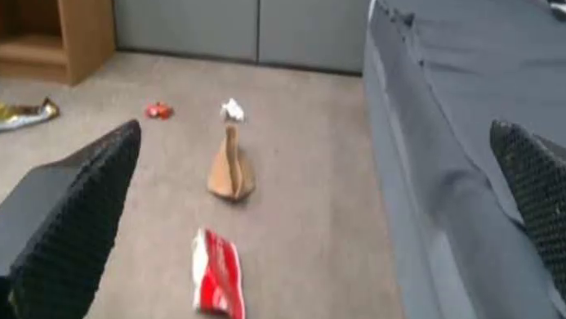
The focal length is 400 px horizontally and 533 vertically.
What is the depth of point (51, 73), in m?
1.278
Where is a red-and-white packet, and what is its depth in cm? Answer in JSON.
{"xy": [215, 256], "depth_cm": 63.6}
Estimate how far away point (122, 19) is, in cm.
151.7
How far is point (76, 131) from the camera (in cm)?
104.8
